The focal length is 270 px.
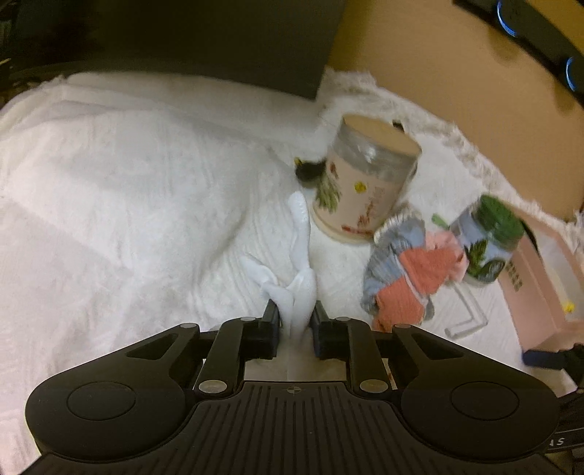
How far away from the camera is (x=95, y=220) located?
0.170 m

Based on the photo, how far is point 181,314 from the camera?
0.534ft

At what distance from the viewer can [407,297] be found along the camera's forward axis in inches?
7.30

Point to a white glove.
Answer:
[298,289]

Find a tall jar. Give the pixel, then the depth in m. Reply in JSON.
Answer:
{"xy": [365, 190], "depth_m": 0.209}

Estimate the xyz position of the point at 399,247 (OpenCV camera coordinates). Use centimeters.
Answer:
(8.3, 0.6, 20.7)

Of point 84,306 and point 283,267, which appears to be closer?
point 84,306

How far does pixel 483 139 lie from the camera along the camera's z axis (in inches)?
13.84

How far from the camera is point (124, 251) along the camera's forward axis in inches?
6.53

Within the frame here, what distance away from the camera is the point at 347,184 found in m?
0.214

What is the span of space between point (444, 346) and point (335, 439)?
0.053 m

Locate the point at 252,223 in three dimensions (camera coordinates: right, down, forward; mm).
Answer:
(-36, -14, 228)

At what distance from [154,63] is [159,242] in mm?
272

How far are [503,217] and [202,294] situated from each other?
28.3cm

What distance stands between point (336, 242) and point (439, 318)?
0.119m

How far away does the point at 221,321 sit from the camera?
16.8 centimetres

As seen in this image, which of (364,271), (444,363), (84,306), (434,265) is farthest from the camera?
(364,271)

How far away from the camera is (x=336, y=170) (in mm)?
218

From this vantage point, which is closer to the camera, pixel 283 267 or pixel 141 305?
pixel 141 305
